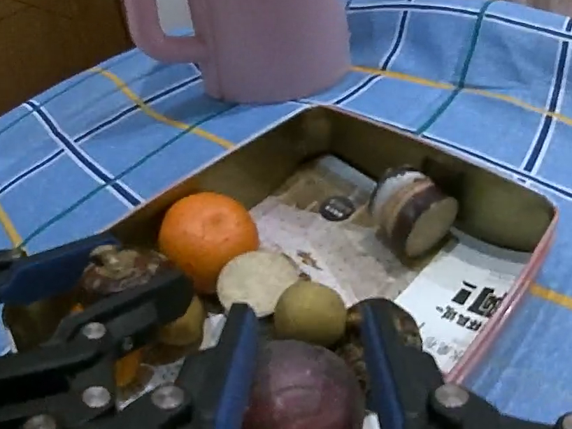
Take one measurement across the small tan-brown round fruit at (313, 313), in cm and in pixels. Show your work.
Real size ≈ 2.4 cm
Endpoints: (276, 306), (345, 319)
Size in pixels = √((345 − 276)² + (319 − 306)²) = 70 px
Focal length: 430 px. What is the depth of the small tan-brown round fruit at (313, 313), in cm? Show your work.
Distance from the camera = focal length × real size / size in pixels = 430 × 2.4 / 70 = 14.7 cm
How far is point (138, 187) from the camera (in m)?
0.27
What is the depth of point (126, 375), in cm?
15.5
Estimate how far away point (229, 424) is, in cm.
7.5
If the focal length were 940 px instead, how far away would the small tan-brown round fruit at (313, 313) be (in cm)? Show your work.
Distance from the camera = focal length × real size / size in pixels = 940 × 2.4 / 70 = 32.2 cm
